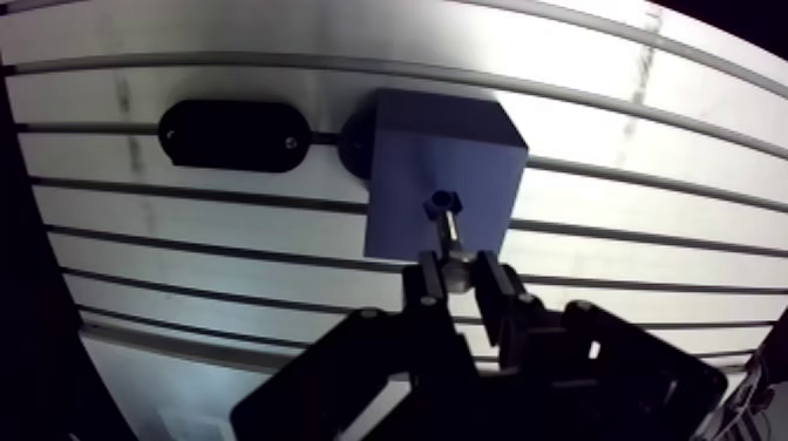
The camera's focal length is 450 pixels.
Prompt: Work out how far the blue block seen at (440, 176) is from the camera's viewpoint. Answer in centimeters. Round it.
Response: 22 centimeters

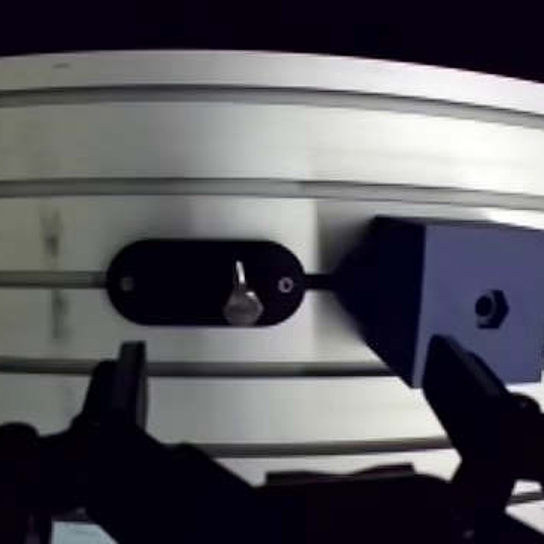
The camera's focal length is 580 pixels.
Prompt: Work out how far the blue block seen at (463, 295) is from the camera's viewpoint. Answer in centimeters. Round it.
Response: 24 centimeters

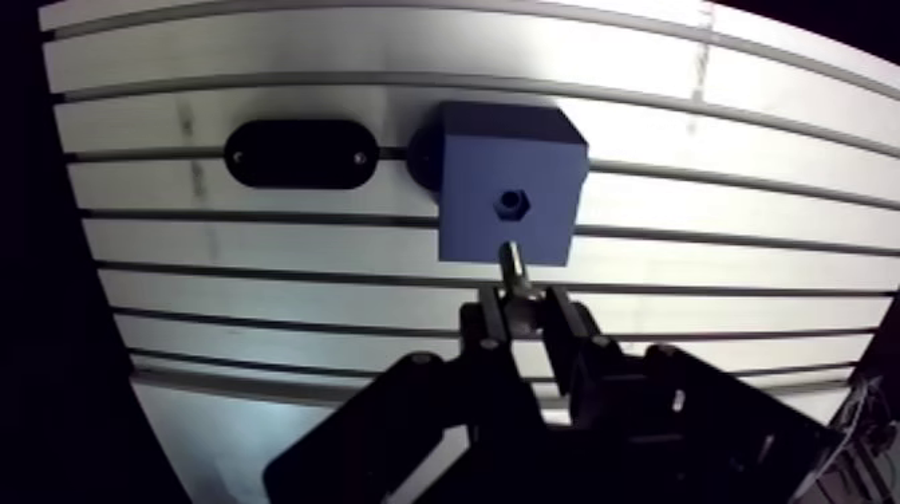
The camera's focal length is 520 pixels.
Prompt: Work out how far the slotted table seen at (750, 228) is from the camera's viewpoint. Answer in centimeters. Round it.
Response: 35 centimeters

